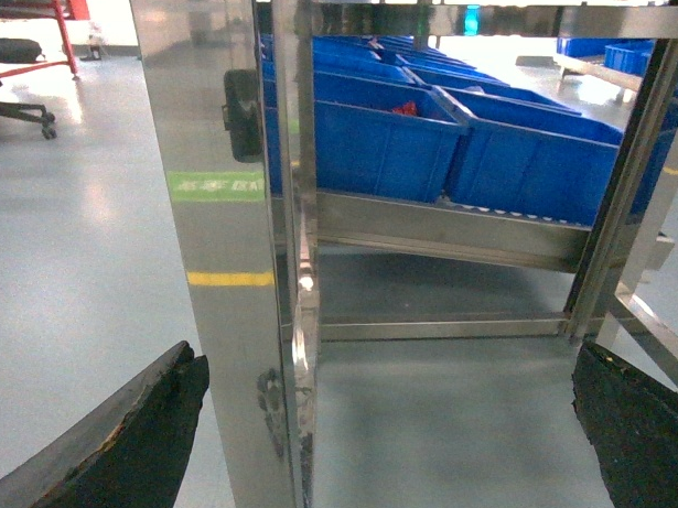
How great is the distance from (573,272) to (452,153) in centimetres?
39.5

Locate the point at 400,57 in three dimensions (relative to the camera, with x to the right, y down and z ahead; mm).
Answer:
(255, -816, 1841)

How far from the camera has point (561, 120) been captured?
3.765 feet

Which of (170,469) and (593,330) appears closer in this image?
(170,469)

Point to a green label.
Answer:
(216, 185)

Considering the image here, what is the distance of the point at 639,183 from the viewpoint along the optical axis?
0.734m

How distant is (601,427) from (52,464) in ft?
0.325

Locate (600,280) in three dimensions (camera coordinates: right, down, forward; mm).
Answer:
(498, 50, 831)

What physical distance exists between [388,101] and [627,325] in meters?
0.710

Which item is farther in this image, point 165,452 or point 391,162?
point 391,162

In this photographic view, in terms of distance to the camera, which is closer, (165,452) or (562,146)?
(165,452)

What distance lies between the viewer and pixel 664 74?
2.212 ft

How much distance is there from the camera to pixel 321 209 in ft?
2.766

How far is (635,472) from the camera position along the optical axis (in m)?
0.080

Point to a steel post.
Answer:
[225, 262]

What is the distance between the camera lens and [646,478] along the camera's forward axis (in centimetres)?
7.7

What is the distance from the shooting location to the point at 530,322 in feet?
3.100

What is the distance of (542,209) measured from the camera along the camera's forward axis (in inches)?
36.34

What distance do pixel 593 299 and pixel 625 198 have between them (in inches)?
8.14
